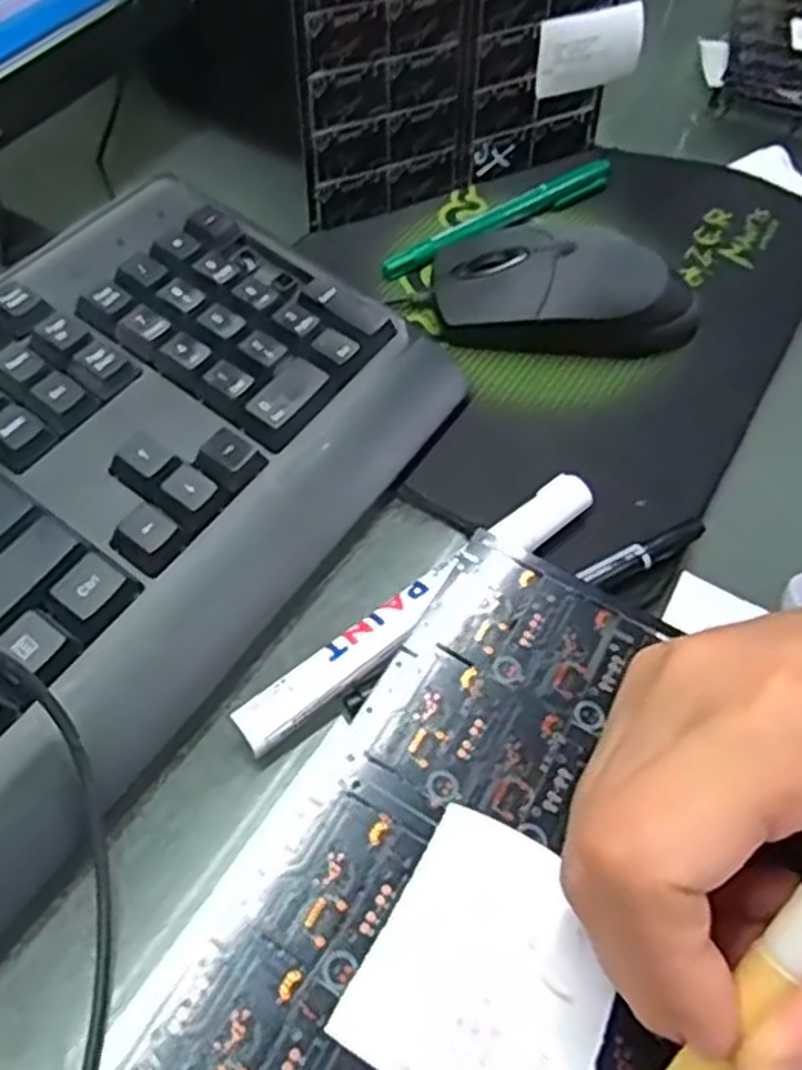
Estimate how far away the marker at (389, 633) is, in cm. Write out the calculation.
Edge pixels: (243, 738), (584, 483)
True size across the view: about 13.8 cm
Size in the image = sqrt((584 - 243)^2 + (738 - 483)^2) = 426 px
Focal length: about 870 px
Distance from the camera = focal length * true size / size in the image = 870 * 13.8 / 426 = 28.2 cm
